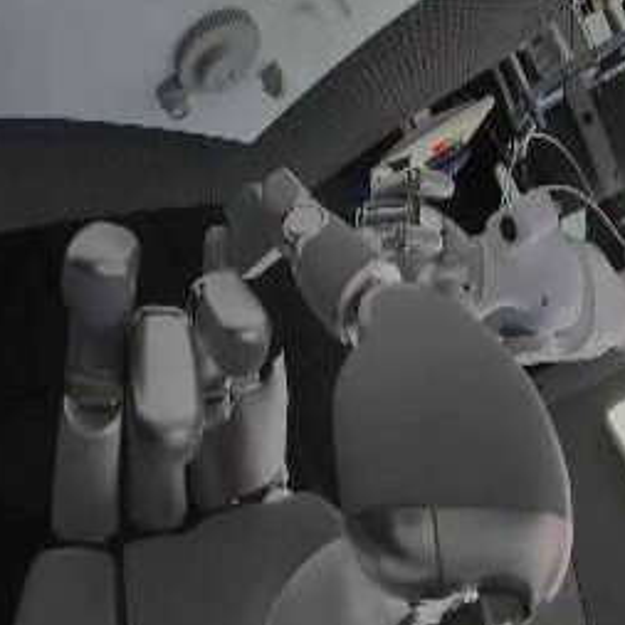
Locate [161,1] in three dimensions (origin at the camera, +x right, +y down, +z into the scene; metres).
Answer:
(-0.078, -0.133, 0.135)

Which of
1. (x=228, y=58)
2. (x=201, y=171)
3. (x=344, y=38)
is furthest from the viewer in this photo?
(x=201, y=171)

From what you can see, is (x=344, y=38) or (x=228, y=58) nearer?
(x=228, y=58)

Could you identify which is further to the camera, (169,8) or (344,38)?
(344,38)

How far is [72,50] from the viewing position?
0.406 feet

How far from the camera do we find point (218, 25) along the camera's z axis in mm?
164

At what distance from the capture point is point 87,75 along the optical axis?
145 mm

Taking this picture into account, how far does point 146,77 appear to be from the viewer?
0.180 m

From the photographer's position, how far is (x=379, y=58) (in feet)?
1.096

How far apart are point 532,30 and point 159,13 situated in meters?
0.612

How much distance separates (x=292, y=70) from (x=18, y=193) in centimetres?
24.7

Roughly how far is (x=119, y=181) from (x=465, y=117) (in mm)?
1421

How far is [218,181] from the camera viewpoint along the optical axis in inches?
16.50

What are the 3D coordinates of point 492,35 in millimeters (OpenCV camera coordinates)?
(280, -334, 397)

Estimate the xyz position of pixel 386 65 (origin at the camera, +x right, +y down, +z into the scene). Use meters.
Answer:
(0.094, -0.242, 0.360)

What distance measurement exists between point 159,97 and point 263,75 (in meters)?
0.092

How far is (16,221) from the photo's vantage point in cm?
20.5

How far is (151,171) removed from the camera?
0.973ft

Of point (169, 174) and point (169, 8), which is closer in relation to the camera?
point (169, 8)

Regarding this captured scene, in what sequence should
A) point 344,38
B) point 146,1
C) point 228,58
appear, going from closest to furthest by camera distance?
point 146,1 < point 228,58 < point 344,38

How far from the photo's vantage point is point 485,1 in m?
0.294

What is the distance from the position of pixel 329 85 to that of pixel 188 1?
0.224 meters
